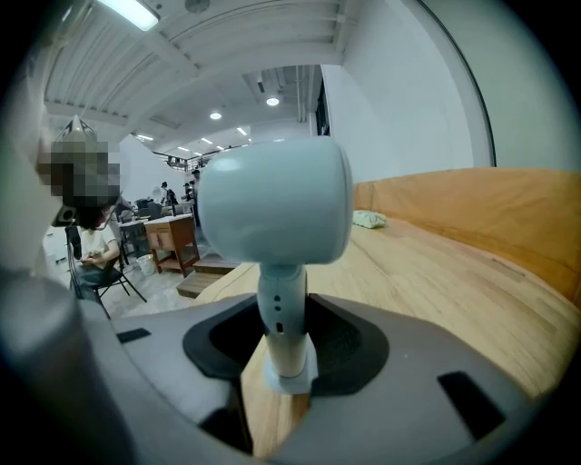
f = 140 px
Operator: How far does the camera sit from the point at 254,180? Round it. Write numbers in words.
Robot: Six centimetres.
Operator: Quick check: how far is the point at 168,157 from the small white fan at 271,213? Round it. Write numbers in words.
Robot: Seven hundred sixty-three centimetres.
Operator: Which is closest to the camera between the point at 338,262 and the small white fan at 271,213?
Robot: The small white fan at 271,213.
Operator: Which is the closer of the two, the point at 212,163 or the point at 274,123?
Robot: The point at 212,163.
